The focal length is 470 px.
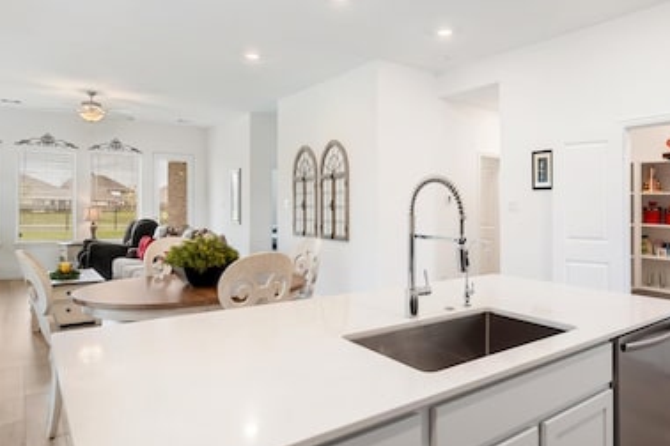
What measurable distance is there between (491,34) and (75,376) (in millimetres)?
4189

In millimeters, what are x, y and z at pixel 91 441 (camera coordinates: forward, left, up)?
(942, 424, -386)

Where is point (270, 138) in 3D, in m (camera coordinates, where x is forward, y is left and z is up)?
(8.52, 1.08, 1.52)

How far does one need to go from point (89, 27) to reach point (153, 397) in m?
4.32

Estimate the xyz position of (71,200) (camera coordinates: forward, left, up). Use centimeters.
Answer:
(929, 467, 45)

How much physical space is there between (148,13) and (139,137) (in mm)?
6142

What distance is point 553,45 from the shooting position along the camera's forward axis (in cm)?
421

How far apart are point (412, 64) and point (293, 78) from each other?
158 cm

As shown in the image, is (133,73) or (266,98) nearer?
(133,73)

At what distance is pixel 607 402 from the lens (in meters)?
1.56

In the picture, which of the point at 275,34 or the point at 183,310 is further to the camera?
the point at 275,34

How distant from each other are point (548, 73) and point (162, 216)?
8.09 metres

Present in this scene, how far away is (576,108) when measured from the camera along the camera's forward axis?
13.2ft

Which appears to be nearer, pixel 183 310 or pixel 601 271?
pixel 183 310

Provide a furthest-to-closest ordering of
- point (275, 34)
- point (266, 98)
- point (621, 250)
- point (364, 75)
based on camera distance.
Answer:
point (266, 98), point (364, 75), point (275, 34), point (621, 250)

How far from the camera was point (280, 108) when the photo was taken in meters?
7.23

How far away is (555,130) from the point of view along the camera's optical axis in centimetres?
421

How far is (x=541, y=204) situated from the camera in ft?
14.4

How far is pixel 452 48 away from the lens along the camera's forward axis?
183 inches

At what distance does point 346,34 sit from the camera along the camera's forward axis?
4.32 metres

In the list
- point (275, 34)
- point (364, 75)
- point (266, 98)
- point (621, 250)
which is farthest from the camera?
point (266, 98)

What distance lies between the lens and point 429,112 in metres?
5.49

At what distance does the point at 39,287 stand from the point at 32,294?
0.71 m
